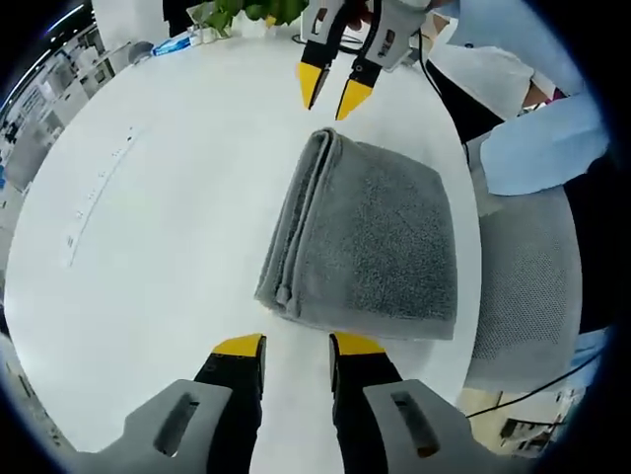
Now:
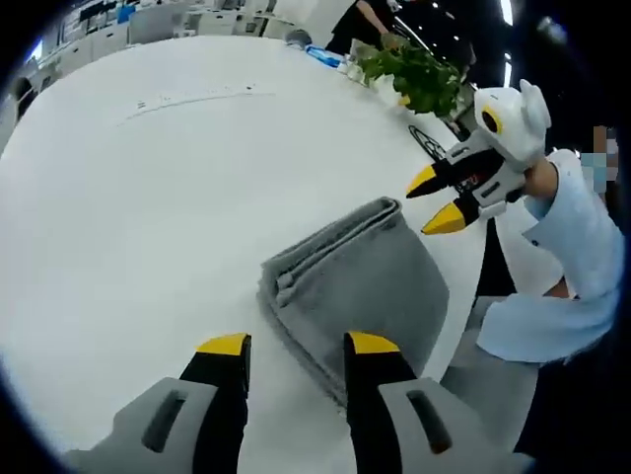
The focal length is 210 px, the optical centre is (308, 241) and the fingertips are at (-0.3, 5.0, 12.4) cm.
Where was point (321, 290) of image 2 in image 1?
[318, 273]
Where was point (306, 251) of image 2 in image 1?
[280, 252]
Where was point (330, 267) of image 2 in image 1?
[311, 248]
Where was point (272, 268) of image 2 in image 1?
[266, 294]
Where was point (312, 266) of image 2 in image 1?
[294, 262]
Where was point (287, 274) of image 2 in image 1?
[280, 288]
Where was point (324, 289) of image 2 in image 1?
[320, 270]
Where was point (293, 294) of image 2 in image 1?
[298, 300]
